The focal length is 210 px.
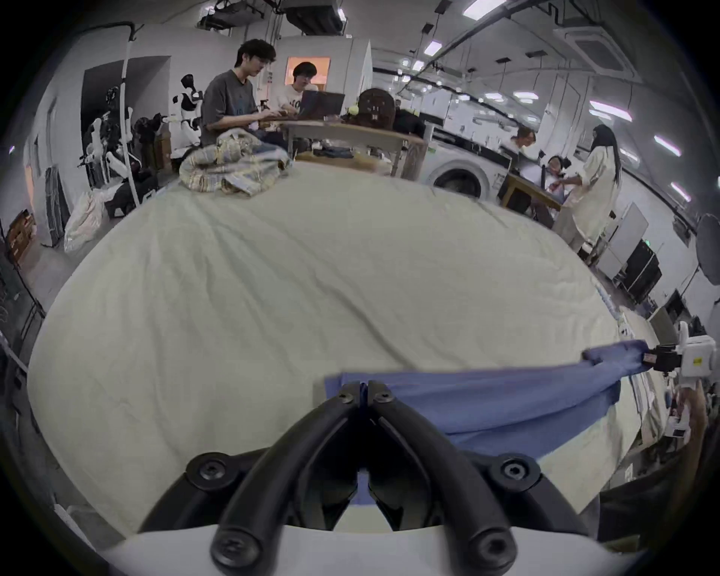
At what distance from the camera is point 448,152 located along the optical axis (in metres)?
1.034

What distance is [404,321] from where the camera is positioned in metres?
0.280

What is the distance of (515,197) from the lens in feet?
5.657

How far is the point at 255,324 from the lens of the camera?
0.776ft

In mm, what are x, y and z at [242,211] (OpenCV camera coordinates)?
(-261, -171, 409)

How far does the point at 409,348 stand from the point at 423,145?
1.285 meters

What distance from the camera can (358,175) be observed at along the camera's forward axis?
2.428 feet

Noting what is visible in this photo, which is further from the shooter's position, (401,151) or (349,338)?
(401,151)

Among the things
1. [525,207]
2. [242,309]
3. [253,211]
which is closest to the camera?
[242,309]

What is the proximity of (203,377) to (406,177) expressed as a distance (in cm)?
152.2

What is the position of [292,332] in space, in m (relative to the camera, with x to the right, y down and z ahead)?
(-0.079, 0.051, 0.240)

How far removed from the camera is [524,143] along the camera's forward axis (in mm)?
1437

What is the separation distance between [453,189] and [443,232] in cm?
99.3

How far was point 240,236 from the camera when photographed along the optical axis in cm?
34.5

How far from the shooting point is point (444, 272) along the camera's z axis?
37.8 cm

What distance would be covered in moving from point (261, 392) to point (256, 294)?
0.134 metres

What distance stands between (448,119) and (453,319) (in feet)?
25.859

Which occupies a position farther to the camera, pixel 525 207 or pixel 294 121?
pixel 525 207

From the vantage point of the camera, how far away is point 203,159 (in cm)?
48.4

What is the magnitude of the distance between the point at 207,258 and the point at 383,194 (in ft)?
1.700

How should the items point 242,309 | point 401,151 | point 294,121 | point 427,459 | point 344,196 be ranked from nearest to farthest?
point 427,459, point 242,309, point 344,196, point 294,121, point 401,151

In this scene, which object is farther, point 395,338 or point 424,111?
point 424,111

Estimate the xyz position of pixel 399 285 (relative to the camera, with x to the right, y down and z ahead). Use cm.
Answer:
(6.0, -0.5, 32.9)
